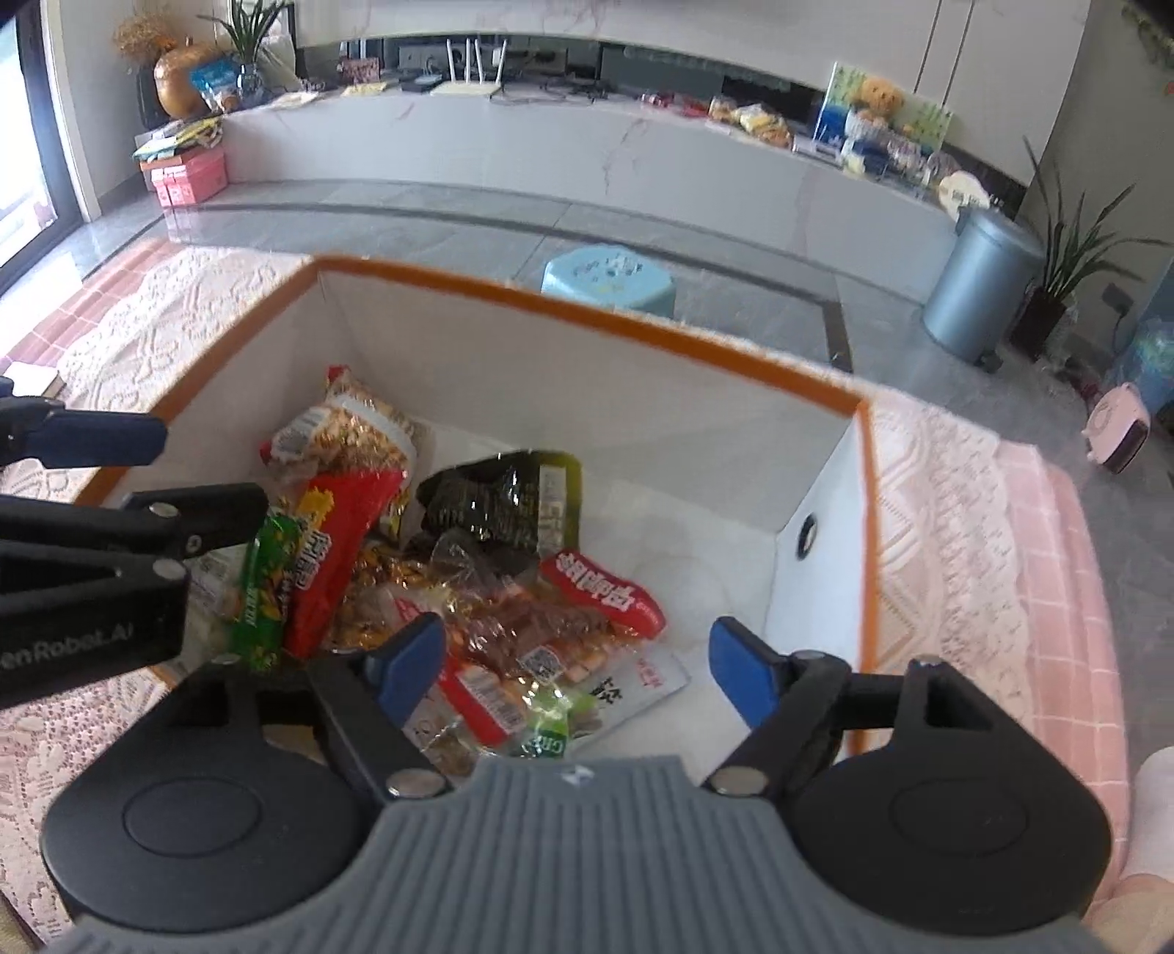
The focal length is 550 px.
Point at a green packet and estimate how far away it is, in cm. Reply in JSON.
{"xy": [254, 641], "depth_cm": 18.3}
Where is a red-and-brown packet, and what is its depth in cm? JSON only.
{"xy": [585, 584], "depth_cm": 26.8}
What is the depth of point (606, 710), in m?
0.24
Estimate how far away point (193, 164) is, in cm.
133.1
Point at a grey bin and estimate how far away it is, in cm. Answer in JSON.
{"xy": [976, 299], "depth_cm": 108.2}
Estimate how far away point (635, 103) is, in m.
1.28
